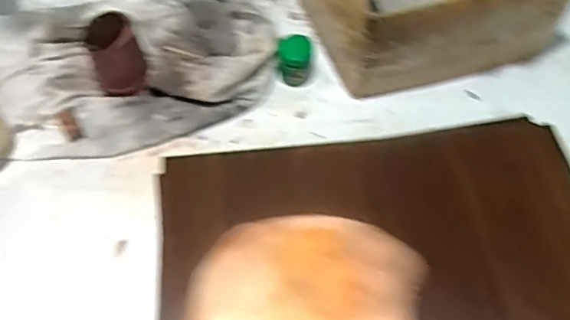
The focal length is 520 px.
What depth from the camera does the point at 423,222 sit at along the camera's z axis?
0.449 metres

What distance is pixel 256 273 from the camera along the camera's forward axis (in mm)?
328

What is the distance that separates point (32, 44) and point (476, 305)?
0.558 metres

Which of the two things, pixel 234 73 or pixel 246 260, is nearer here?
pixel 246 260

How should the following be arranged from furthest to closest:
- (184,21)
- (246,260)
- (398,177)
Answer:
(184,21), (398,177), (246,260)

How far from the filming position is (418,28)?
0.518m

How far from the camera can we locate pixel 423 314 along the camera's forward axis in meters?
0.411

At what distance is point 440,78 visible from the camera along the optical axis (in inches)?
23.52

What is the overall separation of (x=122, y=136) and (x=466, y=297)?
0.371m

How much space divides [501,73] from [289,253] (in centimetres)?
40.8

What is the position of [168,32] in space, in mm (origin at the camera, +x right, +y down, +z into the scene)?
(-135, -148, 606)

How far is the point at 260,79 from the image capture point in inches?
23.44

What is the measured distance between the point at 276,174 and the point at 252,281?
16.6cm

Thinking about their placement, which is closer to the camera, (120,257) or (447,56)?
(120,257)

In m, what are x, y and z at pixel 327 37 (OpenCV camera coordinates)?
(0.051, -0.145, 0.620)

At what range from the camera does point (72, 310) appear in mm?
465

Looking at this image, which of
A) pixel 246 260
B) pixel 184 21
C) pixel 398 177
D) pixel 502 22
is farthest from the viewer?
pixel 184 21

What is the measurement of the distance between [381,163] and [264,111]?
0.166 meters

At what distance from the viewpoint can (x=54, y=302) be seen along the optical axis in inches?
18.50

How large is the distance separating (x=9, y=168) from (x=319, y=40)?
37.6 cm

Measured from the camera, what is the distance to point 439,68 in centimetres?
58.6

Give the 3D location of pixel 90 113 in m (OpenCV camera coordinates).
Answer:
(-0.210, -0.050, 0.562)

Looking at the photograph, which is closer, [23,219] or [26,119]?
[23,219]
